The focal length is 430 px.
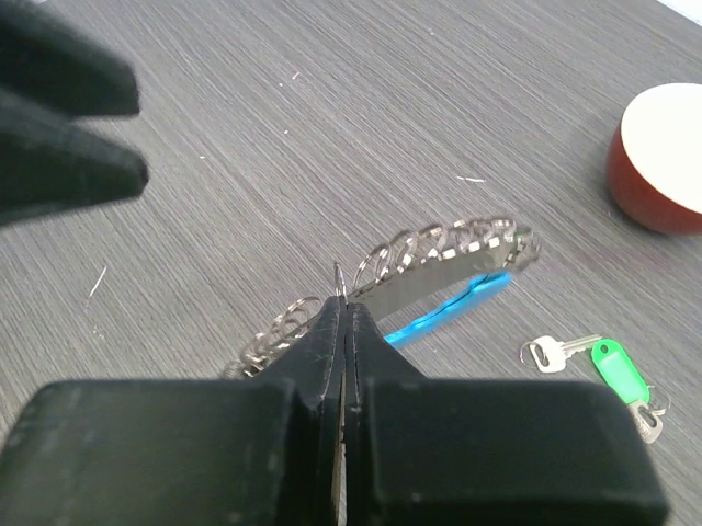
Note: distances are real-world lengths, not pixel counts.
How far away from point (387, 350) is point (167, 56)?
16.19 inches

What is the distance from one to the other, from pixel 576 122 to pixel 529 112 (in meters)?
0.042

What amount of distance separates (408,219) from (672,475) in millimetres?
234

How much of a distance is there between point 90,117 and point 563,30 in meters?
0.466

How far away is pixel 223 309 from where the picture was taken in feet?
0.975

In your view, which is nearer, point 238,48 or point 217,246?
point 217,246

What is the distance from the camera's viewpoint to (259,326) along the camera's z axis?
29.3cm

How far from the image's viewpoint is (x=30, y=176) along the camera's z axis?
0.089 metres

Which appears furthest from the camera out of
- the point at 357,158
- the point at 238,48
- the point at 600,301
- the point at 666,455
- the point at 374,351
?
the point at 238,48

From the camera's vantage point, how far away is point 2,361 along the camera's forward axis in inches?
10.99

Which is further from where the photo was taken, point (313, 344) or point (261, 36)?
point (261, 36)

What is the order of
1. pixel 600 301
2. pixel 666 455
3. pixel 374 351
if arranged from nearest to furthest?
pixel 374 351
pixel 666 455
pixel 600 301

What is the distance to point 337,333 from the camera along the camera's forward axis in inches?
4.39

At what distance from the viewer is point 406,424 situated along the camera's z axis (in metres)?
0.033

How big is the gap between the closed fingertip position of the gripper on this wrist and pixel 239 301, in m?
0.169

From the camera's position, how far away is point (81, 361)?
0.920 feet

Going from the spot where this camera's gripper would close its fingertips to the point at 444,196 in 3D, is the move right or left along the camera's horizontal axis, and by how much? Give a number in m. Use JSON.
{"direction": "right", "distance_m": 0.076}

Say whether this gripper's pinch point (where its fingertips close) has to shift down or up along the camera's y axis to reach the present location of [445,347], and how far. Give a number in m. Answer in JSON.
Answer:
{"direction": "down", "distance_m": 0.040}

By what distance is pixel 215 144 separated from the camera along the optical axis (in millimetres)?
358

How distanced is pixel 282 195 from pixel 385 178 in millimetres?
84

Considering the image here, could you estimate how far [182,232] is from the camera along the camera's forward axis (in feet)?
1.056

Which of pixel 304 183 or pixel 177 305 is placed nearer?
pixel 177 305

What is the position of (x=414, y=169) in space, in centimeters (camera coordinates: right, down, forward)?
(5.0, -7.6, 35.2)

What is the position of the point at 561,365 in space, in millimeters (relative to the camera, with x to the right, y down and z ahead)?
(139, 69, 285)

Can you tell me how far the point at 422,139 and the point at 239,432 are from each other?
360 millimetres

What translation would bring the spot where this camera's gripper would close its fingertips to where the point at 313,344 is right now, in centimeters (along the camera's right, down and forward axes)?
(-0.7, 0.2, -4.7)

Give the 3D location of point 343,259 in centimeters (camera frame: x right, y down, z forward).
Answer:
(-0.6, -0.2, 31.6)
